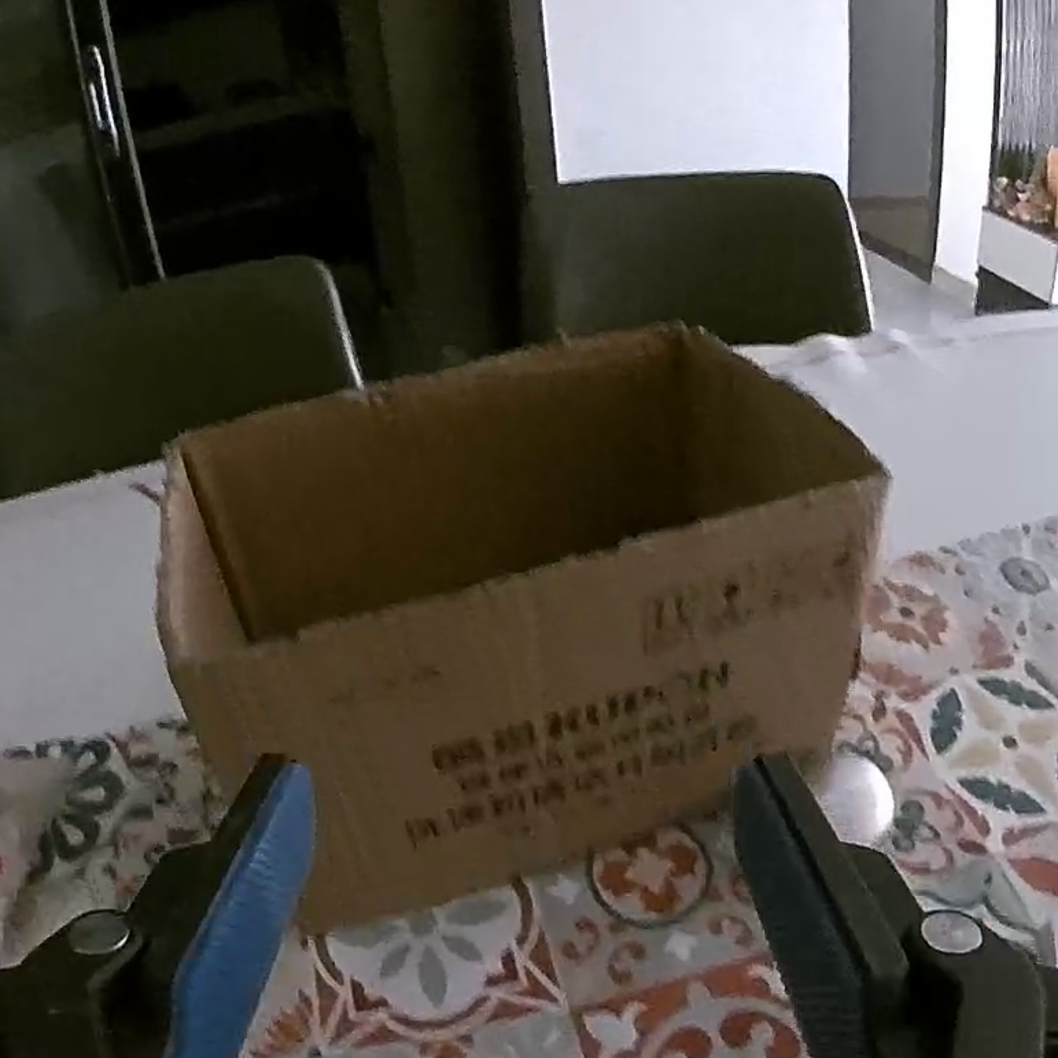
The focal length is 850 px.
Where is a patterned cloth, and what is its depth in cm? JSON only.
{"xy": [529, 1025], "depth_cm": 27.0}
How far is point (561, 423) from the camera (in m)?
0.37
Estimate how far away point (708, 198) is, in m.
0.81
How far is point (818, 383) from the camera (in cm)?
63.3
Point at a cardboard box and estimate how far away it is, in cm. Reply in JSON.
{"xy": [535, 592], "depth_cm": 23.3}
